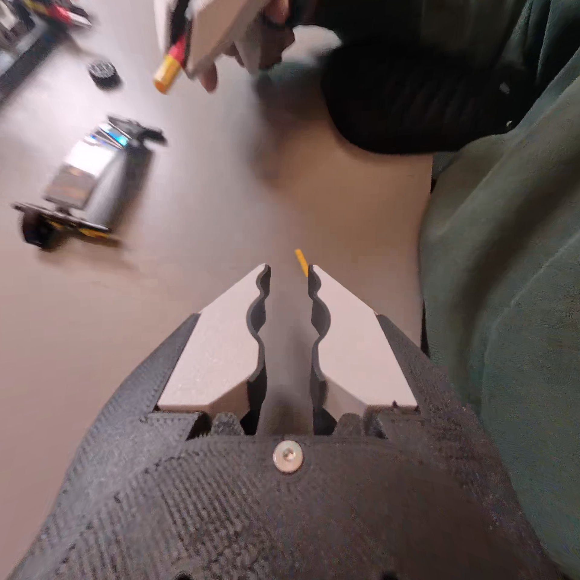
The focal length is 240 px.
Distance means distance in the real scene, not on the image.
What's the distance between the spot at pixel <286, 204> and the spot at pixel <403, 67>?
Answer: 19.7 cm
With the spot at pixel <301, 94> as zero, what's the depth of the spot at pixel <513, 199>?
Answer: -11.1 cm
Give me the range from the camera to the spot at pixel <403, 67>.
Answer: 24.4 cm
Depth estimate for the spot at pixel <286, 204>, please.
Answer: 20.2 cm
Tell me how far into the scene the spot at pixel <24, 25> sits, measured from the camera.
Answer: 18.9 cm
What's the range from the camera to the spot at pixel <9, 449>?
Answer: 13.0 cm
